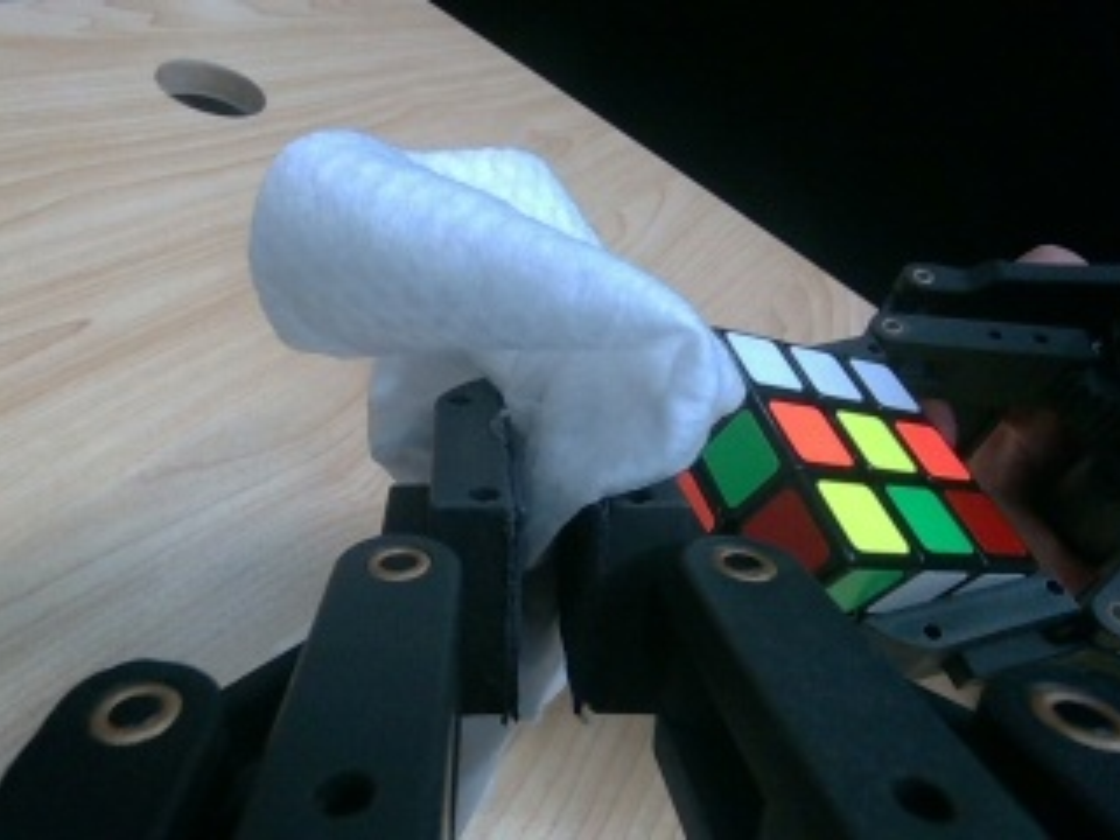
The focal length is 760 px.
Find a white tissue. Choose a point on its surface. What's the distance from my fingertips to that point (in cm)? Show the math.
Where the fingertips would meet: pixel (519, 471), depth ≈ 11.4 cm
White tissue: pixel (432, 267), depth ≈ 9.5 cm
Ahead = object depth - fingertip depth = 9.5 - 11.4 = -1.9 cm
Right of the fingertips ≈ -1.2 cm
Down from the fingertips ≈ -2.7 cm
Total distance = √(ahead² + right² + down²) = √((-1.9)² + (-1.2)² + (-2.7)²) = 3.5 cm
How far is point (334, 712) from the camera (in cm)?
5.5
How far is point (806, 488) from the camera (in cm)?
13.0
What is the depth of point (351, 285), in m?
0.098
